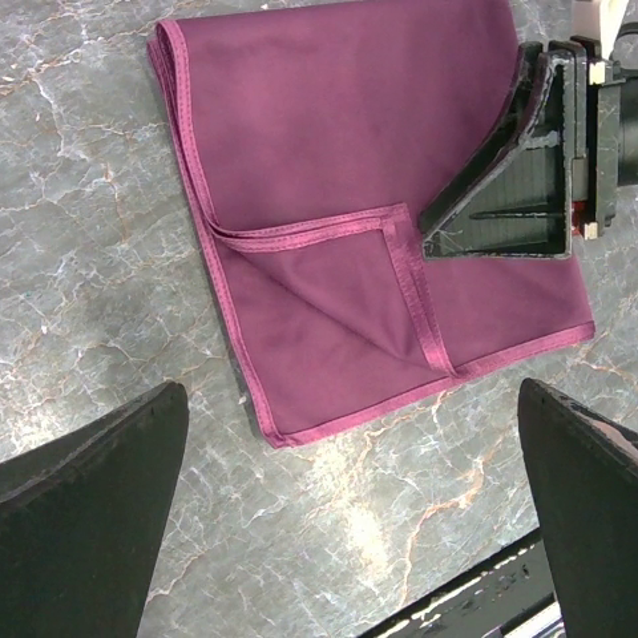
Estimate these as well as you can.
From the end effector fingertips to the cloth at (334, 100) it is 249 mm.
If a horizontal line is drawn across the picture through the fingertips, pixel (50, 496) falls below it.
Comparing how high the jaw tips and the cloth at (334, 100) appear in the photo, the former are lower.
